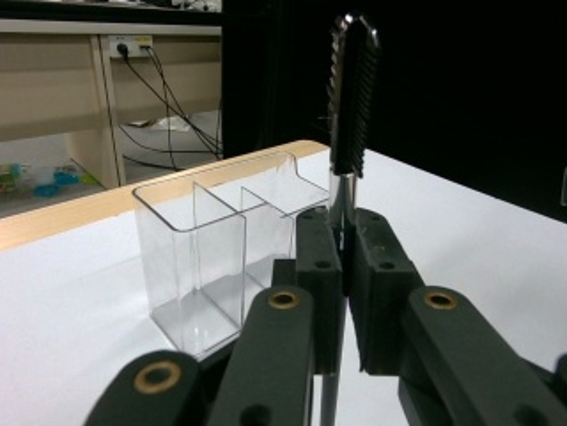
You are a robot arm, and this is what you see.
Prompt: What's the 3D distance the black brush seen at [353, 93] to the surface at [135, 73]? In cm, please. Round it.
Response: 169 cm

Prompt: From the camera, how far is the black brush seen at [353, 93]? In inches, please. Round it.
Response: 3 in

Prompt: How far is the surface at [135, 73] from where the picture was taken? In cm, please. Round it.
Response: 157 cm

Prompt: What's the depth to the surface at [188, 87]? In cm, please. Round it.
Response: 176 cm

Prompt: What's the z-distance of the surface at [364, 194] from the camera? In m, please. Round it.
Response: 0.48 m

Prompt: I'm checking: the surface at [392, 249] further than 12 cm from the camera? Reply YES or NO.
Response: NO

